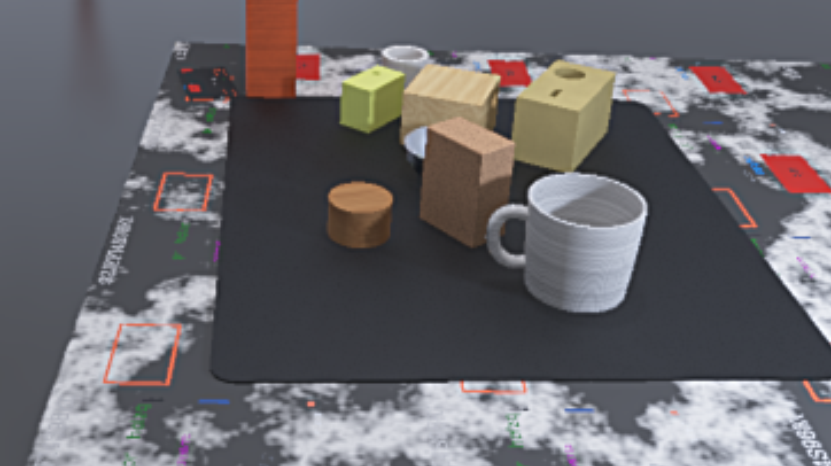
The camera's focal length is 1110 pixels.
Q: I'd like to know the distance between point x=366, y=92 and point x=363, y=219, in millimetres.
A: 225
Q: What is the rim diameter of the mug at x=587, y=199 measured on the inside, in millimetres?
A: 82
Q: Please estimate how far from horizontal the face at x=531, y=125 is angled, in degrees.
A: 90
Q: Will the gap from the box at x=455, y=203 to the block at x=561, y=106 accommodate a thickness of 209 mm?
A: no
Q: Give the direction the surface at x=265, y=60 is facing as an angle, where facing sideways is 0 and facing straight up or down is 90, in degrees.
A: 0
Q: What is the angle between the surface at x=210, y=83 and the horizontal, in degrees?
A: 0
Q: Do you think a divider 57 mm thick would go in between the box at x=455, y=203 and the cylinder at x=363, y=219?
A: no
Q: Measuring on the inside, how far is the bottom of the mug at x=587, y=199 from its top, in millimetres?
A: 69
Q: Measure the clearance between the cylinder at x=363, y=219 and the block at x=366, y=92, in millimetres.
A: 170
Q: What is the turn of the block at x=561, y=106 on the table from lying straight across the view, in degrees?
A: 64
